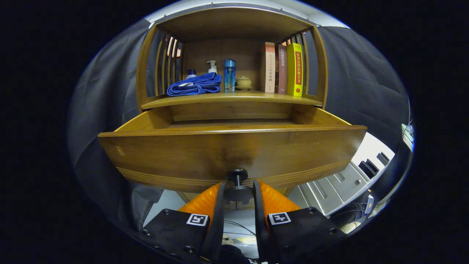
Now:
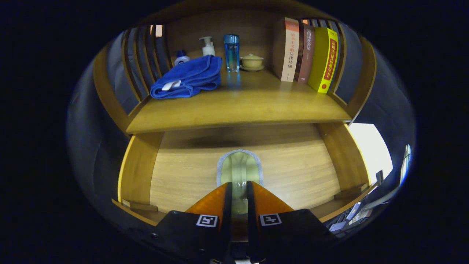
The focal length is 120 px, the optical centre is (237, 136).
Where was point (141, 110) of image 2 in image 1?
[158, 99]
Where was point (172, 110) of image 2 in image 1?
[184, 97]
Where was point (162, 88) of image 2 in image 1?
[179, 85]
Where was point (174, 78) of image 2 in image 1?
[188, 82]
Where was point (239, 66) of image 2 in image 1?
[234, 86]
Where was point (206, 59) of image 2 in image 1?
[212, 74]
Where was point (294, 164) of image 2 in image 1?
hidden
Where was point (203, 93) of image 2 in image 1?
[208, 93]
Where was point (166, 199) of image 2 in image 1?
hidden
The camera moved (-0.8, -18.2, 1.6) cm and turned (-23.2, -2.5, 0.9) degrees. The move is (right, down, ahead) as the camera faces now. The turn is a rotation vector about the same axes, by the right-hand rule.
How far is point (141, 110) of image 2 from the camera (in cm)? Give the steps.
Same point in image 1: (158, 99)
Lens distortion: too large to triangulate
Depth ≈ 24.8 cm
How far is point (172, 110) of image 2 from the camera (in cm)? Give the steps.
Same point in image 1: (184, 97)
Lens distortion: too large to triangulate
Depth ≈ 23.1 cm
